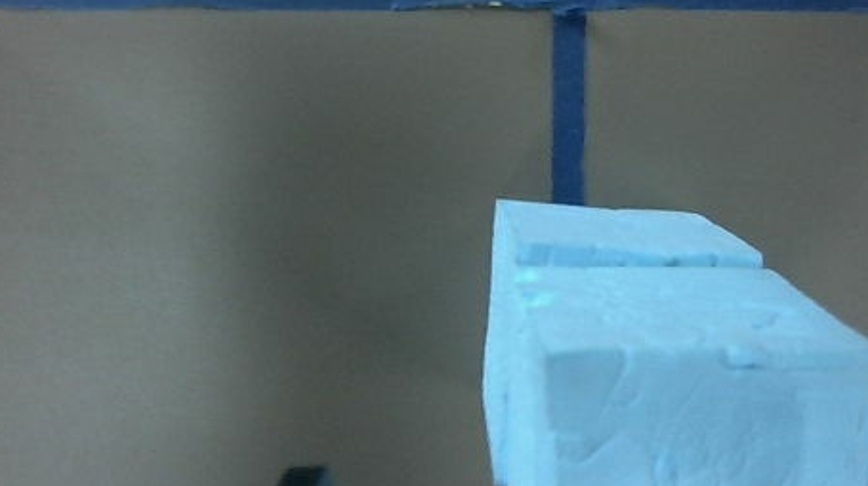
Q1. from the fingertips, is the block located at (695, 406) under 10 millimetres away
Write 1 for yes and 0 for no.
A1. 0

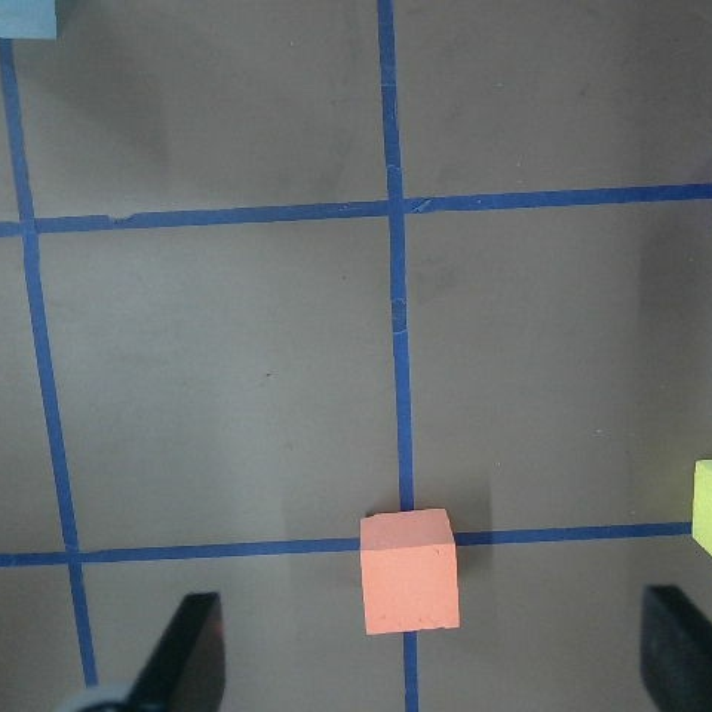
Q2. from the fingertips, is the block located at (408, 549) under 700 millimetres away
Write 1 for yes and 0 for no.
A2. 1

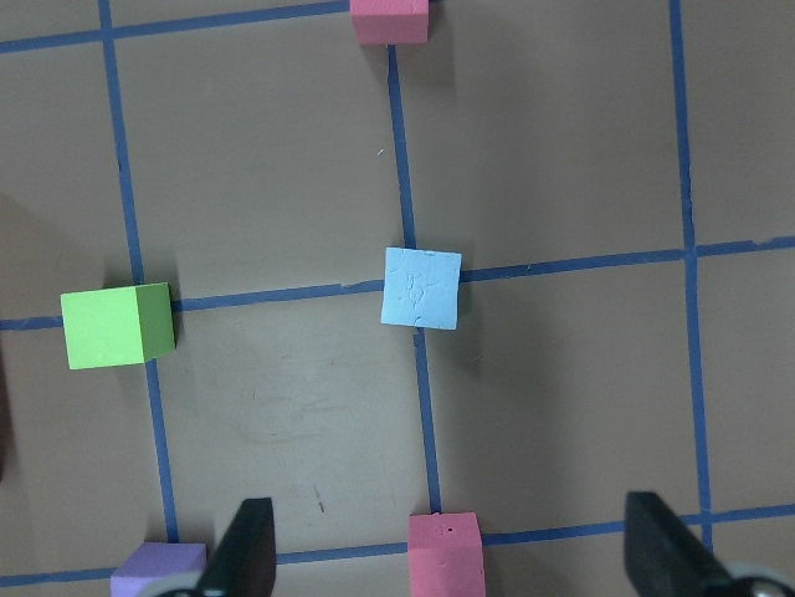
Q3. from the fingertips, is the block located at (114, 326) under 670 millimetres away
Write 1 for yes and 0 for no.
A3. 1

